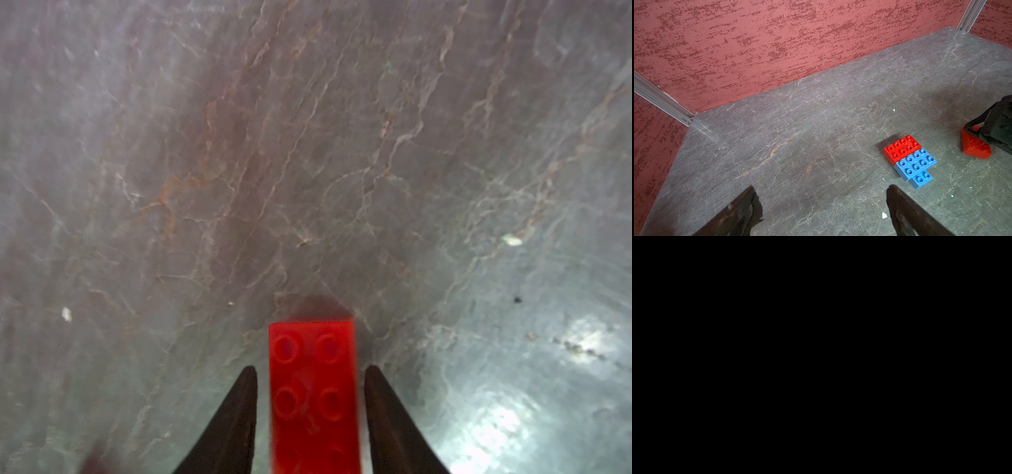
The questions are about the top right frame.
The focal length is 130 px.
1. How far is the joined lego block at pixel (908, 160) from the end effector fingertips?
1) 0.972 meters 2) 0.468 meters 3) 0.225 meters 4) 2.018 meters
3
2. Is the loose red brick at pixel (975, 146) to the gripper's left or to its right?
1) right 2) left
1
3. Looking at this photo, what's the depth of the loose red brick at pixel (975, 146)?
1) 0.456 meters 2) 0.816 meters 3) 0.255 meters 4) 0.142 meters
3
